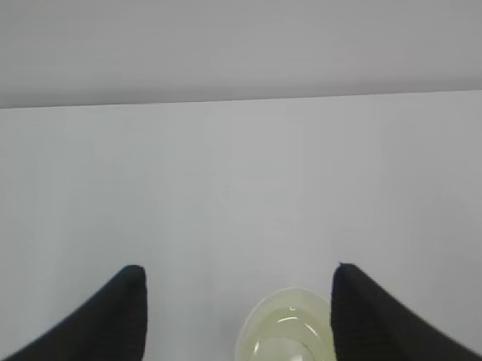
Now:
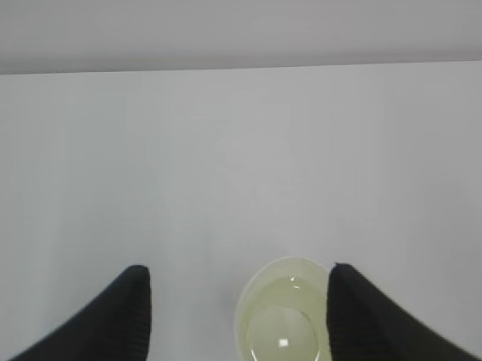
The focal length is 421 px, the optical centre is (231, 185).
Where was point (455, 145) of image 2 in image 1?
[451, 176]
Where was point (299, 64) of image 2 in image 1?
[298, 97]
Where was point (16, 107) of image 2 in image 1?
[24, 139]
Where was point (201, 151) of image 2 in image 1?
[202, 181]
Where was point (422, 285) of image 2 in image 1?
[422, 315]
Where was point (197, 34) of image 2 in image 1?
[200, 69]
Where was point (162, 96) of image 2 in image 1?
[165, 128]
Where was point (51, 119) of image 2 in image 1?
[57, 151]
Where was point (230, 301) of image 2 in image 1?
[231, 332]
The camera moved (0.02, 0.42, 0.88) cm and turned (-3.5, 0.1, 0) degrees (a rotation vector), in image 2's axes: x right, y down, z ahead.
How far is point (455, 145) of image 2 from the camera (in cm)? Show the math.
Match in image 1: (451, 176)
Lens distortion: small
Without the rotation = (451, 176) rotated by (3.5, -0.1, 0) degrees = (451, 150)
Parallax in y = 150 - 145 = 5 px, too small to triangulate
Estimated depth ≈ 42.6 cm
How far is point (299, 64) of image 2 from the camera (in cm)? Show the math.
Match in image 1: (298, 97)
Lens distortion: small
Without the rotation = (298, 97) rotated by (3.5, -0.1, 0) degrees = (298, 70)
Parallax in y = 70 - 64 = 6 px, too small to triangulate
Estimated depth ≈ 51.3 cm
